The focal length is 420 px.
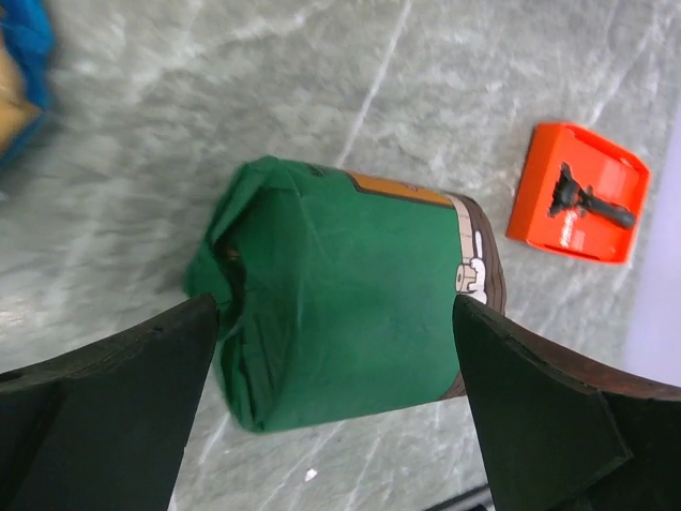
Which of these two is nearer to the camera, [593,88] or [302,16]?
[302,16]

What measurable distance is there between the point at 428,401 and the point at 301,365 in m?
0.074

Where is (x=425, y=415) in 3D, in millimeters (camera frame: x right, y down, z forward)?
(69, 130, 340)

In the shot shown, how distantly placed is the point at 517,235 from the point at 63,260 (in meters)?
0.308

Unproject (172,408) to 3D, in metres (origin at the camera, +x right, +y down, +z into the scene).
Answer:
(-0.045, 0.042, 0.115)

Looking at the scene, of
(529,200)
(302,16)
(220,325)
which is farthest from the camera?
(529,200)

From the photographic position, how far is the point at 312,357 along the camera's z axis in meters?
0.145

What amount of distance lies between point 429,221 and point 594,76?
0.307 meters

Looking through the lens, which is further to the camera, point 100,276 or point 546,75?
point 546,75

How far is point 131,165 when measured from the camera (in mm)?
199

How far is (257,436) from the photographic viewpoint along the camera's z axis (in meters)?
0.266

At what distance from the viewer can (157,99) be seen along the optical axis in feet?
0.652

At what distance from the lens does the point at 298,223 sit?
0.144 meters

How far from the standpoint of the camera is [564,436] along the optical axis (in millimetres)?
71

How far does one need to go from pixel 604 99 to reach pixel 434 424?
1.092ft

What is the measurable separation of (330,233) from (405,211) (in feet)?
0.127

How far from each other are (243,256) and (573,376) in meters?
0.117

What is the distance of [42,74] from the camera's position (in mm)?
166

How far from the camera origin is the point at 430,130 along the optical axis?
0.285 m

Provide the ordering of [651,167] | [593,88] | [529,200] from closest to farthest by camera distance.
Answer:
1. [529,200]
2. [593,88]
3. [651,167]

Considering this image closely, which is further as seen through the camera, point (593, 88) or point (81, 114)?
point (593, 88)

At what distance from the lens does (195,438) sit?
0.797 ft

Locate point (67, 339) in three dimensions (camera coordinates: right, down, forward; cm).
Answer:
(-12.9, 4.0, 20.0)
